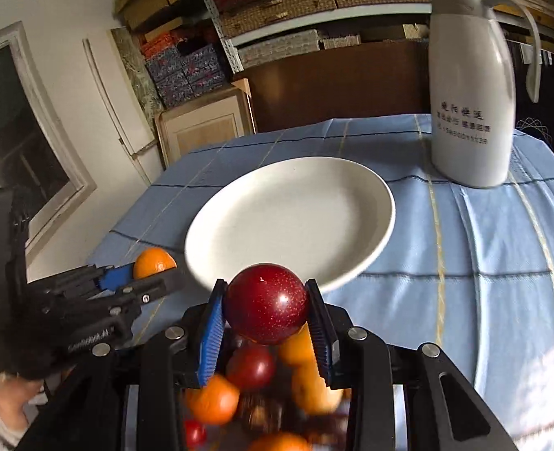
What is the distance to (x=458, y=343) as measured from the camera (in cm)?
15.2

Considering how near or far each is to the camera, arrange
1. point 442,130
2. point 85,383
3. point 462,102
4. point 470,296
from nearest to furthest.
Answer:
1. point 85,383
2. point 470,296
3. point 462,102
4. point 442,130

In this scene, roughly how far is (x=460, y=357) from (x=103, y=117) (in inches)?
62.74

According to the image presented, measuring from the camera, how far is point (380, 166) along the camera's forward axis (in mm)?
368

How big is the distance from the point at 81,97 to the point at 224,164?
1.119 meters

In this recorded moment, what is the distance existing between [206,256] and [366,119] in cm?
45.0

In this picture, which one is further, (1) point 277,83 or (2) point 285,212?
(1) point 277,83

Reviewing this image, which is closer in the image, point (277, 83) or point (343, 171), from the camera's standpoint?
point (343, 171)

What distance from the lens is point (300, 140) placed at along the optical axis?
0.520m

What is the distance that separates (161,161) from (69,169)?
617 millimetres

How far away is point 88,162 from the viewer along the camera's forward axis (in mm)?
1026

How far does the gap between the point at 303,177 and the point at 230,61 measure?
1.020 meters

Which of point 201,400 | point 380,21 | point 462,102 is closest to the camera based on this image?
point 201,400

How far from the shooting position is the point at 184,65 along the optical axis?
1.157 meters

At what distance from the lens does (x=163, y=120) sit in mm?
1290

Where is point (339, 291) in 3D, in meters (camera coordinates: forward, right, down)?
(0.233, 0.061, 0.064)

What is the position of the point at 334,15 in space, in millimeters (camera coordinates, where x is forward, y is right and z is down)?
(747, 247, -864)

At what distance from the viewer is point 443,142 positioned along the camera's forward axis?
0.925 feet

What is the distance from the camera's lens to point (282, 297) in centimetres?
9.9

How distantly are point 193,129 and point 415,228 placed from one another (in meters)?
1.284

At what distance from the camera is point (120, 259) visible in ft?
1.273

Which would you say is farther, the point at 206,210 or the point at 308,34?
the point at 308,34

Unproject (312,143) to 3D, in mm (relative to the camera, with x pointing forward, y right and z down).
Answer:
(494, 74, -169)
